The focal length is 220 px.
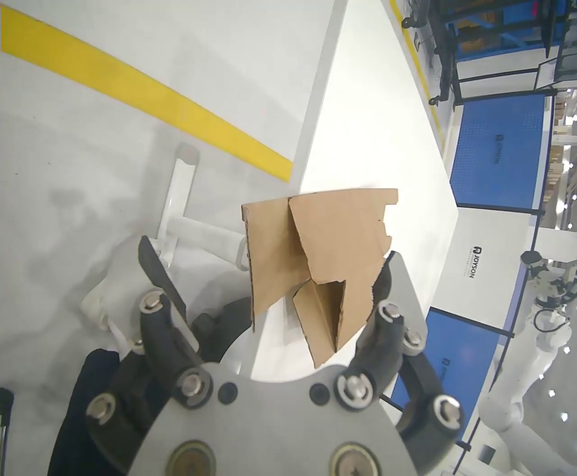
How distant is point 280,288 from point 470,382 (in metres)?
3.678

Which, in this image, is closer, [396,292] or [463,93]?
[396,292]

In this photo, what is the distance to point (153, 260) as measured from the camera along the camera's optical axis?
100mm

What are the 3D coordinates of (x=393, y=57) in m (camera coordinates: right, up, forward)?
(0.133, 0.207, 0.228)

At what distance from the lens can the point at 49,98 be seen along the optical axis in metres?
0.436

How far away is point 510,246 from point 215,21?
352.1 cm

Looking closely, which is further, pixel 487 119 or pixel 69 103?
pixel 487 119

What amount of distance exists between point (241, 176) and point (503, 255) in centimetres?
328.9

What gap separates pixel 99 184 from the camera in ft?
1.761

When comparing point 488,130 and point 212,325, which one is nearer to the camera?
point 212,325

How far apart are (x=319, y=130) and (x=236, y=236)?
0.898ft

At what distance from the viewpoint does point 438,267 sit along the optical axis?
78.9 cm

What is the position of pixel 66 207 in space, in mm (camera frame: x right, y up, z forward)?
(-510, 86, 499)

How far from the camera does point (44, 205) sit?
1.537ft

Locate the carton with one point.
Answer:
[325,253]

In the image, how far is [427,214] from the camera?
483 millimetres

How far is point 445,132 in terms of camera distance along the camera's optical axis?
110.89 inches

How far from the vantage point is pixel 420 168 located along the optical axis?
1.213 ft
